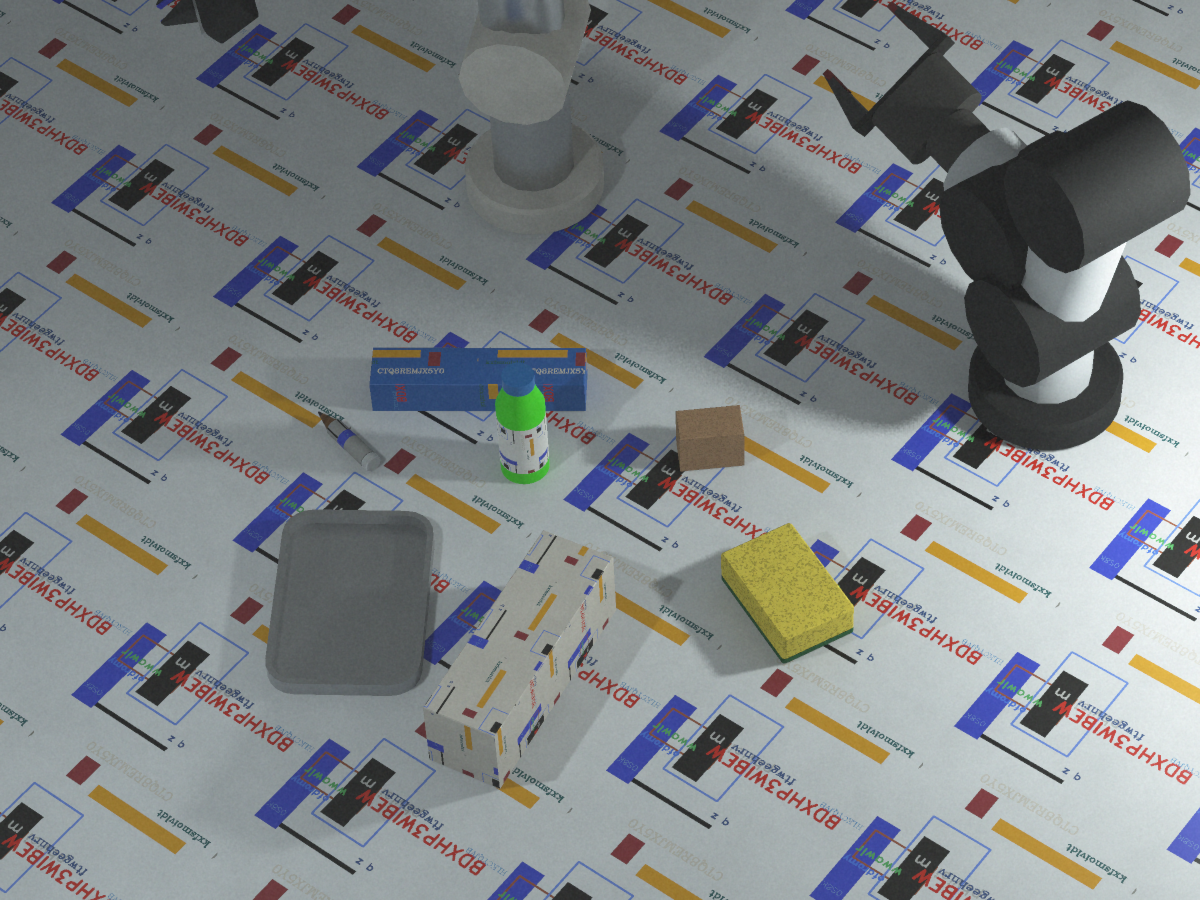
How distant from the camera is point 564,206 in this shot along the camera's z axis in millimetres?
3514

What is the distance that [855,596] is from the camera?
3.23 metres

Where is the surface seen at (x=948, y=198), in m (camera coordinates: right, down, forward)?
(0.316, -0.228, 3.242)

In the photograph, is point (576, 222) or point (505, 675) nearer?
point (505, 675)

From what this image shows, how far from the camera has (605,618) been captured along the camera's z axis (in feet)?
10.54

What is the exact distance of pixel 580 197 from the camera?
3.52 metres

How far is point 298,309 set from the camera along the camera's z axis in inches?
137.16

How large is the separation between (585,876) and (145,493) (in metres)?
0.60

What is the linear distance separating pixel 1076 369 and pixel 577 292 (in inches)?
19.82

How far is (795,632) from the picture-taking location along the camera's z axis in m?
3.16

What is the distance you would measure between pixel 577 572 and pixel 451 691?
16.7 centimetres

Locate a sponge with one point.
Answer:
(787, 593)

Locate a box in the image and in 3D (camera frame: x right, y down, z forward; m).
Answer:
(710, 438), at (0.102, -0.011, 3.301)

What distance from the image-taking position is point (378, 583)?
3260mm

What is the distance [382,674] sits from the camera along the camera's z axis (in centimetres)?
319.3

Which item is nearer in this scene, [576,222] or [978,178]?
[978,178]

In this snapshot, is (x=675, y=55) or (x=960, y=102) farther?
(x=675, y=55)

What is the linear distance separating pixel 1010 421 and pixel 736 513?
269 millimetres

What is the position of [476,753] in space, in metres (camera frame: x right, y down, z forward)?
(-0.106, 0.262, 3.088)
